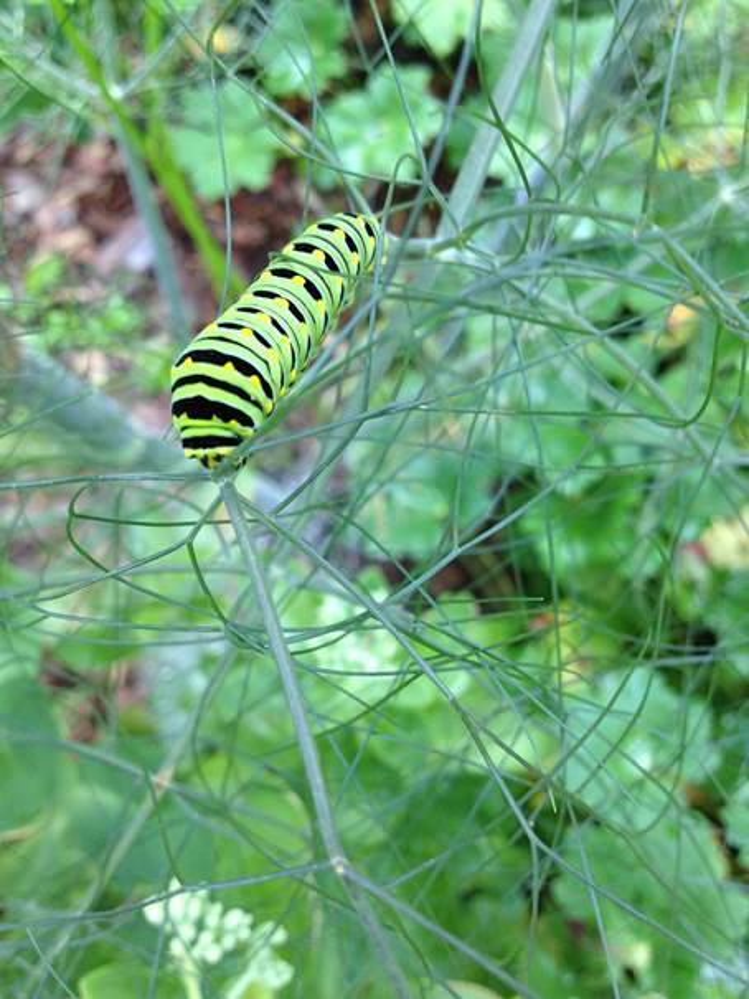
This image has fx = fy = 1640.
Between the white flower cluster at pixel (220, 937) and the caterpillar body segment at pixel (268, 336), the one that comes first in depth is the caterpillar body segment.
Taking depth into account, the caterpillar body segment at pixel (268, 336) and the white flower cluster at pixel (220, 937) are 16 centimetres apart.
